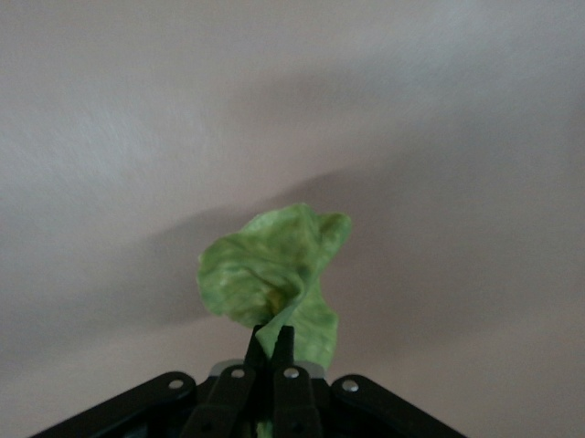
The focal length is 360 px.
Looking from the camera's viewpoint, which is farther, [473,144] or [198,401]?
[473,144]

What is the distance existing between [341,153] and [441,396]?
0.880ft

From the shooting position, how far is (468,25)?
0.896 ft

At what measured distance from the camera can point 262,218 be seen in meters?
0.172

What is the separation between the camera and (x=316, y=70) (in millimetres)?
266

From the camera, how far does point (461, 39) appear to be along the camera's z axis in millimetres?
275

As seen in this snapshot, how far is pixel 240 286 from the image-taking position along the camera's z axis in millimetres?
161

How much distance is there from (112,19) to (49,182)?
0.407 ft

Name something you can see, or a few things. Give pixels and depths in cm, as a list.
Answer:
- lettuce (275,278): 16.0 cm

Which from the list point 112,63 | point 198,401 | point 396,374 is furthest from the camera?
point 396,374

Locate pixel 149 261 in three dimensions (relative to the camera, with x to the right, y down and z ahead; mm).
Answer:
(-117, 31, 282)

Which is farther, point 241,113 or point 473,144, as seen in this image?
point 473,144

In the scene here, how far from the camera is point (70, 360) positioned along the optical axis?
29.4 centimetres

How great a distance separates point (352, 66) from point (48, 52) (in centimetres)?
21.3

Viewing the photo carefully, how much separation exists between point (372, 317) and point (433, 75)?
212mm

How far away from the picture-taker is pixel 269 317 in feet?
0.519

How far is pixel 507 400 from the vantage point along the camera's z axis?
37.1 cm

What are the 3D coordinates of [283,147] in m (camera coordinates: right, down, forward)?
(-0.009, -0.059, 0.276)
